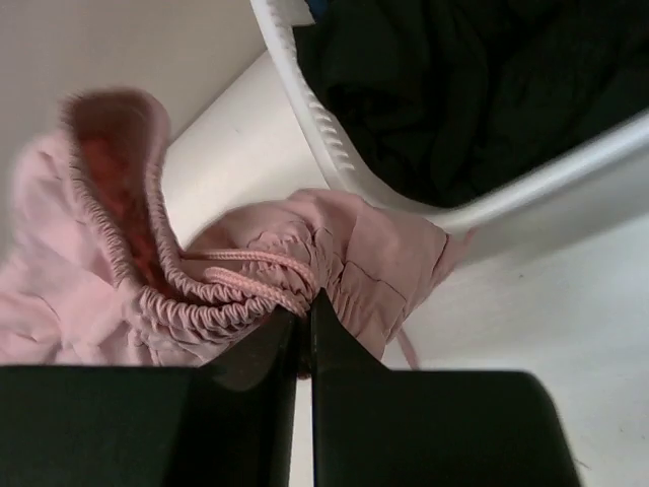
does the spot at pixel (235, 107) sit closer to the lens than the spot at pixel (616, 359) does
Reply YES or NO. NO
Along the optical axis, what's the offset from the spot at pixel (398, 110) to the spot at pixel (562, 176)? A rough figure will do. Estimated -7 cm.
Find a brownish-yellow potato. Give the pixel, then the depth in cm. There isn't a brownish-yellow potato in this view.
